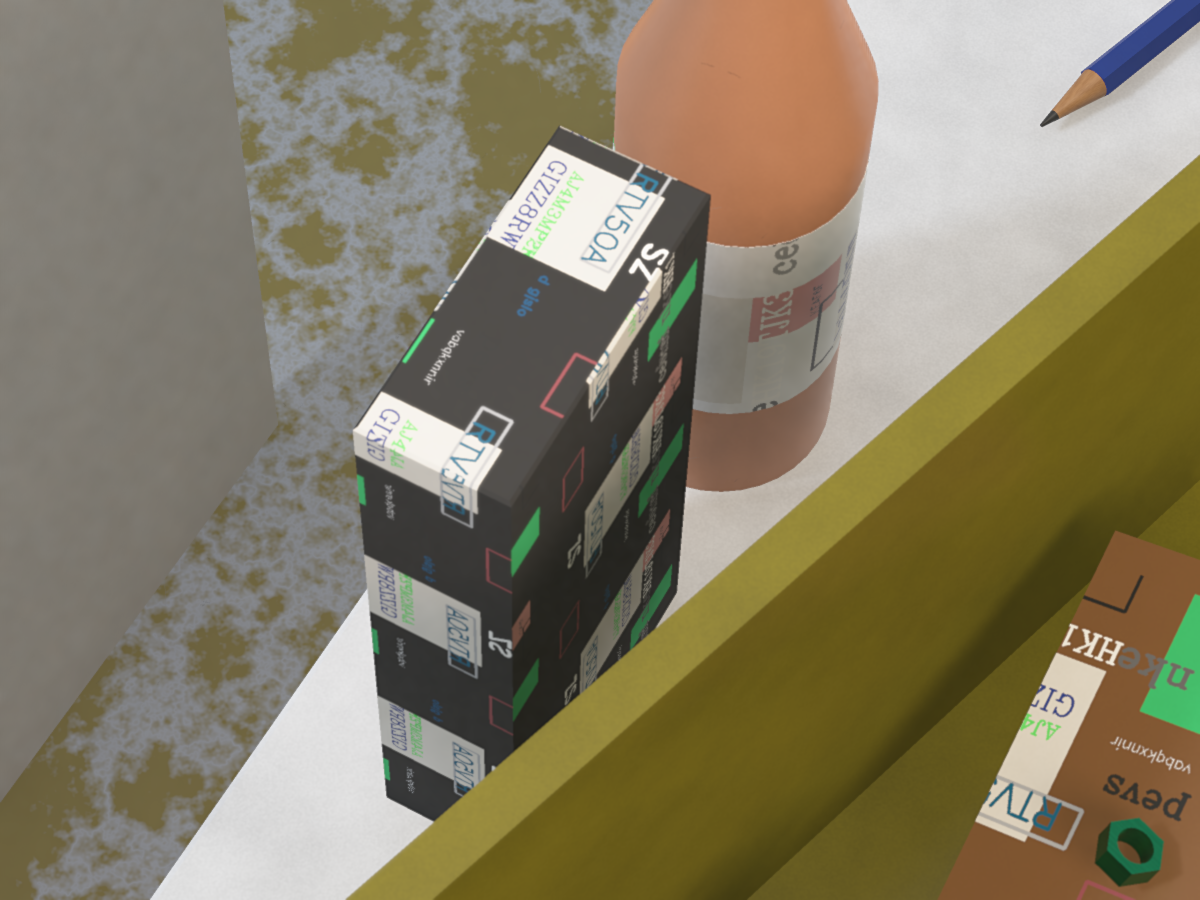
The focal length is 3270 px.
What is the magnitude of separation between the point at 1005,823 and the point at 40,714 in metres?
0.991

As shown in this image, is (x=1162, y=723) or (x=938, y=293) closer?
(x=1162, y=723)

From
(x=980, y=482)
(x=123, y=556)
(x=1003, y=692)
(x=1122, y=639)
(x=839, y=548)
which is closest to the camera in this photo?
(x=839, y=548)

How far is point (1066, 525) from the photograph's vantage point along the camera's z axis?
0.780m

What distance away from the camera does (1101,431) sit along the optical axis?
0.747 m

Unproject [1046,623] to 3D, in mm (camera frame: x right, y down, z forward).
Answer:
(113, 44, 831)

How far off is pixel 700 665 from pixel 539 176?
11.2cm

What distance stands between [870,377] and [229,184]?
2.439 ft

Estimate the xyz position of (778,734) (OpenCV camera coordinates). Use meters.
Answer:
(0.039, 0.062, 0.714)

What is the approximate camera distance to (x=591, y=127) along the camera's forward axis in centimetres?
188.4

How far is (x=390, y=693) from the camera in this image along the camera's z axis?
0.751 m

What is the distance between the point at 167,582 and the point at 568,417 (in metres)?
1.103

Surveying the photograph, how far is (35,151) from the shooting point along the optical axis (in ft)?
4.456

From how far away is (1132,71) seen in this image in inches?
36.00

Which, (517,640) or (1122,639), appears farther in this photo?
(1122,639)

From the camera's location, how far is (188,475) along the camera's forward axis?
169.3 cm

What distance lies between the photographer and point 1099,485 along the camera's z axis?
77.8cm

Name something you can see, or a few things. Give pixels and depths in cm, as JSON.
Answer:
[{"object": "box", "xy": [531, 466], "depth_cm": 64.7}]
